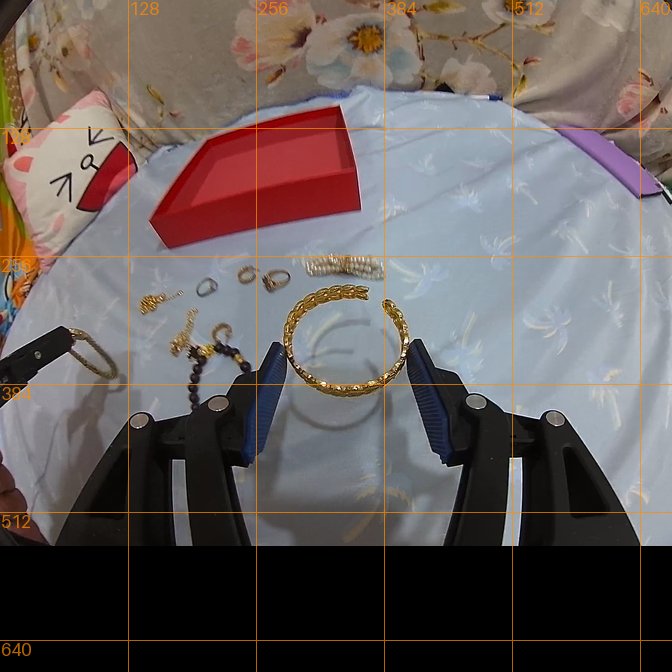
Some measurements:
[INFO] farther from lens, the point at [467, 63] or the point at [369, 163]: point at [467, 63]
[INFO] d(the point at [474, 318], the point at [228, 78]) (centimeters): 62
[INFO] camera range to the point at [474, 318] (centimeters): 18
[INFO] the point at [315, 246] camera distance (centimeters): 26
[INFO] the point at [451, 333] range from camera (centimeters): 18
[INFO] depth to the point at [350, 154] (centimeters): 29
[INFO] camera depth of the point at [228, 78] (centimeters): 46
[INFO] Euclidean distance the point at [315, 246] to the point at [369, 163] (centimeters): 16
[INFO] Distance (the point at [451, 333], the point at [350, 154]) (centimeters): 22
